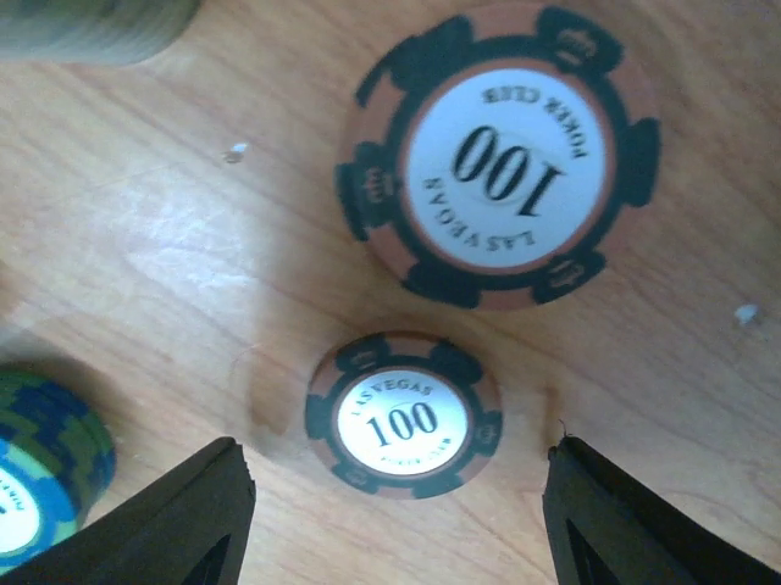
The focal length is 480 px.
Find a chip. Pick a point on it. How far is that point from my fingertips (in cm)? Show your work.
Where the fingertips would meet: pixel (396, 461), depth ≈ 9.5 cm
Chip: pixel (497, 167), depth ≈ 6.2 cm
Forward = object depth - fingertip depth = 6.2 - 9.5 = -3.3 cm
Right of the fingertips ≈ 1.3 cm
Down from the fingertips ≈ -5.0 cm
Distance = sqrt(forward^2 + right^2 + down^2) = sqrt((-3.3)^2 + 1.3^2 + (-5.0)^2) = 6.1 cm
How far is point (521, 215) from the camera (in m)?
0.065
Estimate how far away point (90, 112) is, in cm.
7.8
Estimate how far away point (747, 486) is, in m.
0.101
